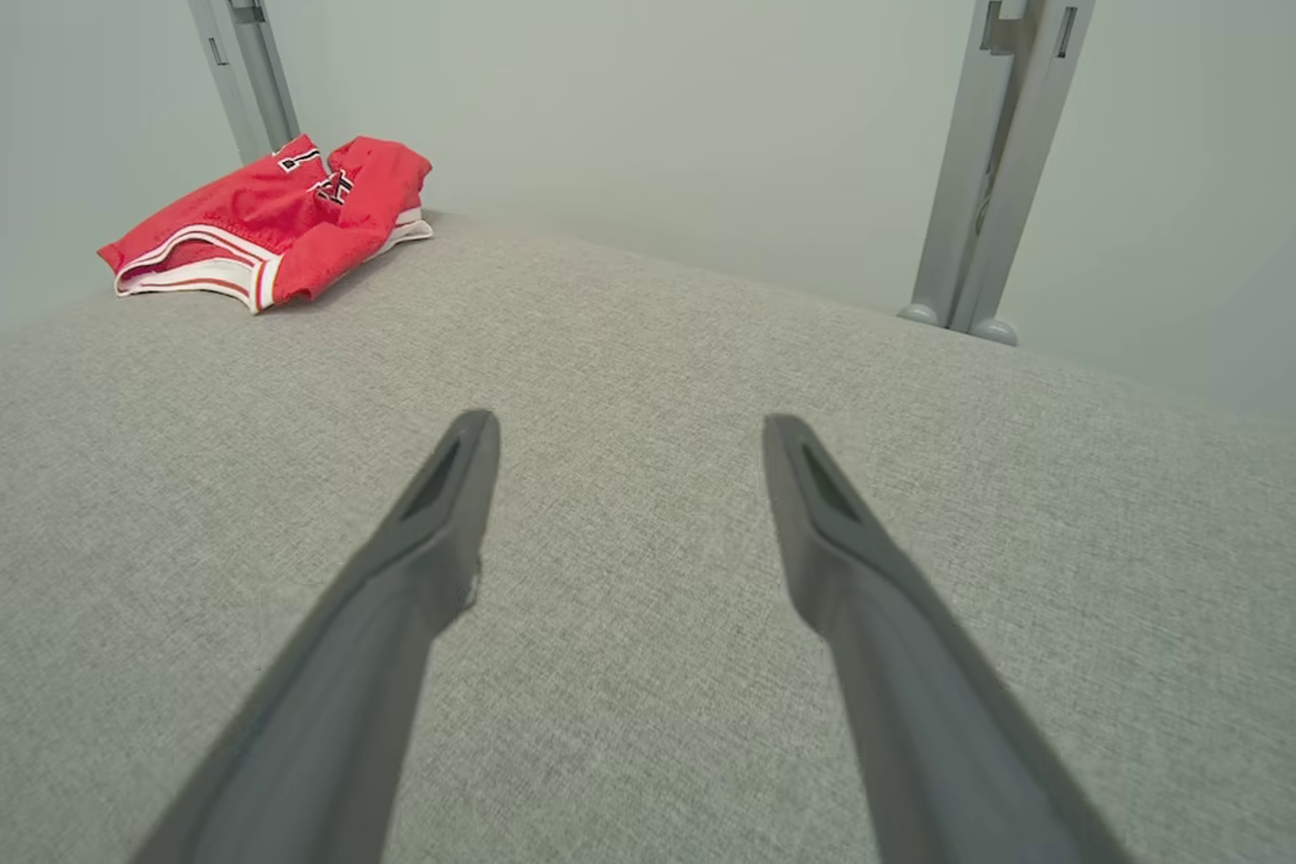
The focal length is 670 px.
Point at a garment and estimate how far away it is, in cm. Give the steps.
Position in the image: (262, 223)
Edges: (163, 291), (424, 157)
Size in pixels = √((424 - 163)² + (291 - 157)²) = 293 px
Physical size ≈ 21.2 cm
Depth = focal length · physical size / size in pixels = 670 · 21.2 / 293 = 48.5 cm
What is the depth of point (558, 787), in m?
0.18
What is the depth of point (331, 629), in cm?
6.9
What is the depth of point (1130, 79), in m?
0.48
